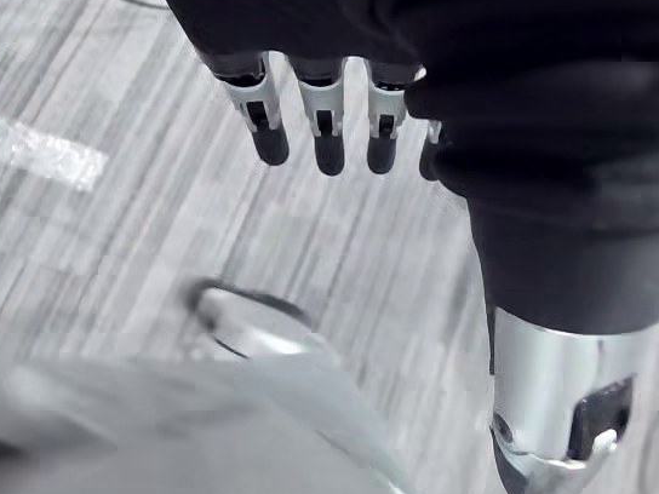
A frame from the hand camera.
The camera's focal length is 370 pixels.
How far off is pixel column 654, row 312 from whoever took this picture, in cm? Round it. 6
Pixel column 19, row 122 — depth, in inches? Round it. 21
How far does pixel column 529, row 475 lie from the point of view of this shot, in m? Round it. 0.09
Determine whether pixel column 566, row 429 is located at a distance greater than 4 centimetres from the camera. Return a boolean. True
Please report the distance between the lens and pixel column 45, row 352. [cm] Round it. 53
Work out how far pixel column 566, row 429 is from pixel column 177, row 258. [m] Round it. 0.58
